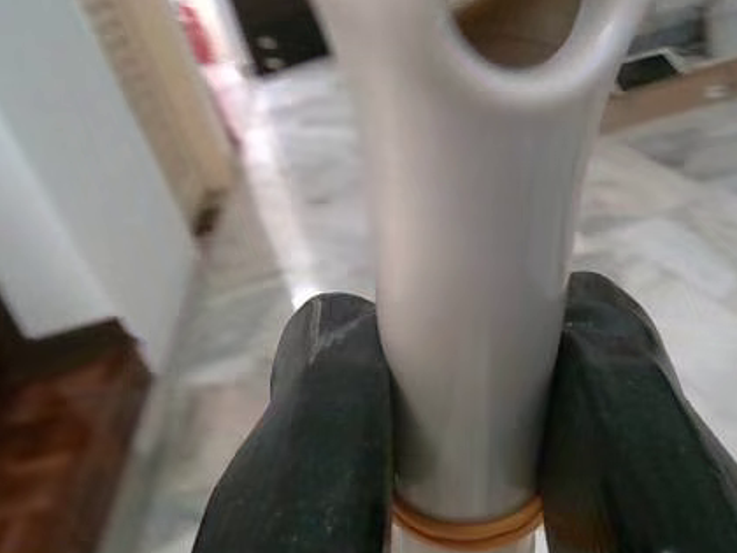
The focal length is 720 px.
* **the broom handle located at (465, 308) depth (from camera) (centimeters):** 7.0
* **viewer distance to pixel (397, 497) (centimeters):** 8.4
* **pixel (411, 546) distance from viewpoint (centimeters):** 8.8
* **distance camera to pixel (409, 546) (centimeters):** 8.8
